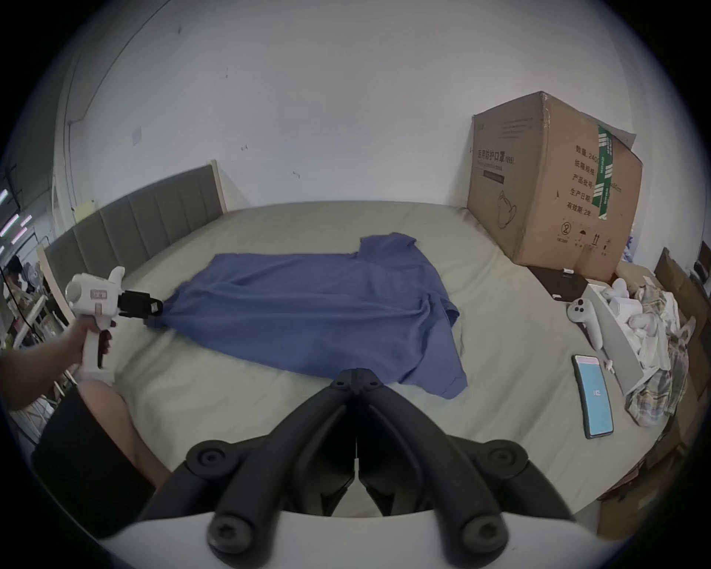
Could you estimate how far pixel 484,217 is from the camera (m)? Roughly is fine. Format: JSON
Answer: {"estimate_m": 0.72}
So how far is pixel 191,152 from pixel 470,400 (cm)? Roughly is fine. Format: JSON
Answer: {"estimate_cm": 188}
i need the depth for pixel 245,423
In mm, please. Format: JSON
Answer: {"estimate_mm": 201}
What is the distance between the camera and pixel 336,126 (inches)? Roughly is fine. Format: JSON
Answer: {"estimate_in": 34}
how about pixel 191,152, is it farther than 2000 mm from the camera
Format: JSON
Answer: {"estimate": false}
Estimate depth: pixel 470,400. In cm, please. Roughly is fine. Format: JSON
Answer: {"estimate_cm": 22}
